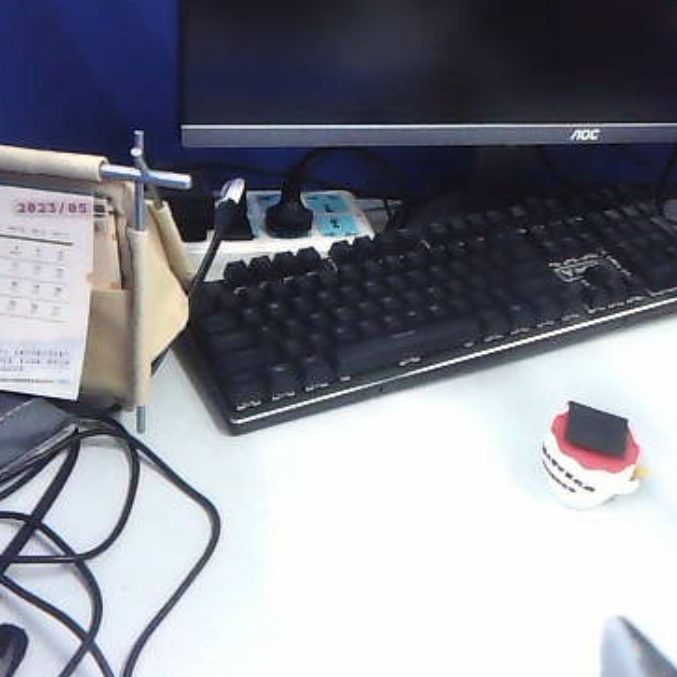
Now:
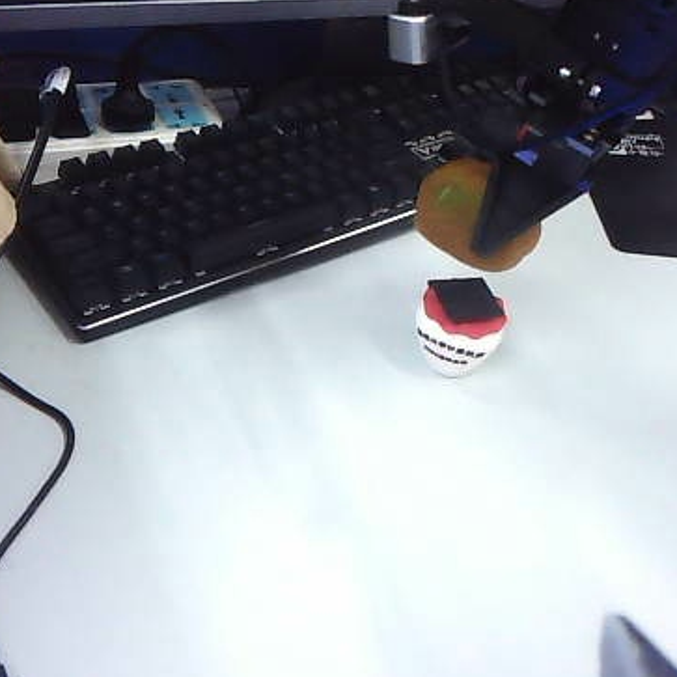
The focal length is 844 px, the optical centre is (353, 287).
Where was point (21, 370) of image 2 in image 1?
[177, 457]
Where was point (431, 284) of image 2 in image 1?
[570, 406]
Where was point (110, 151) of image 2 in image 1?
[271, 256]
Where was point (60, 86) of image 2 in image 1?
[235, 197]
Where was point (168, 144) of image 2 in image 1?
[323, 252]
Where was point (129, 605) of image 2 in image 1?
out of view
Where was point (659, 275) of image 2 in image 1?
out of view
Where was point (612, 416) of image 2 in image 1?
out of view
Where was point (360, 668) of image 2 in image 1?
out of view
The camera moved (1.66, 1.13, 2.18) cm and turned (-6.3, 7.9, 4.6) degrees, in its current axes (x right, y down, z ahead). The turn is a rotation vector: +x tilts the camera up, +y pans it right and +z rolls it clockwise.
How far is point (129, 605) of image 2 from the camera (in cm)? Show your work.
Same point in image 1: out of view, so can't triangulate
Estimated depth ≈ 38.3 cm
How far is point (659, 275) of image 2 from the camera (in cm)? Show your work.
Same point in image 1: out of view, so can't triangulate
Estimated depth ≈ 63.9 cm
